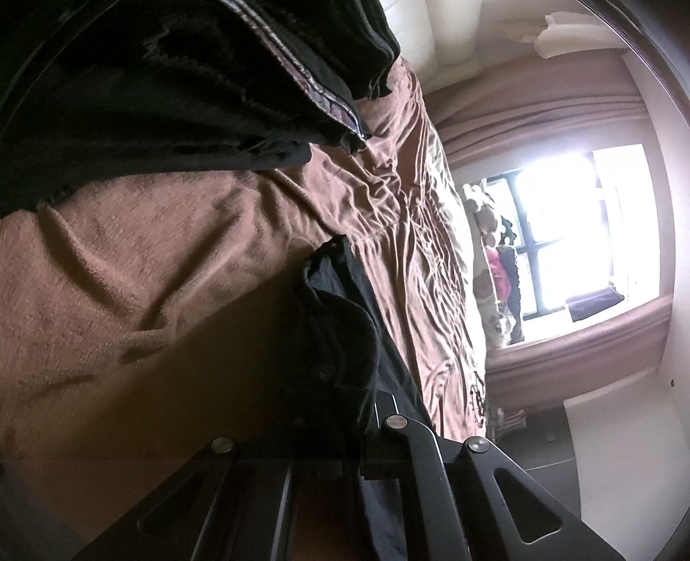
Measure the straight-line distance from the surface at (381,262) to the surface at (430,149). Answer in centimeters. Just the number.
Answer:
76.7
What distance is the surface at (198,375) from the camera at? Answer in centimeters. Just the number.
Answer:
12.7
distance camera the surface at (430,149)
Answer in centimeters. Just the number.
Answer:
89.4
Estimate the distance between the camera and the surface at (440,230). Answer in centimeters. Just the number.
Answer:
88.7
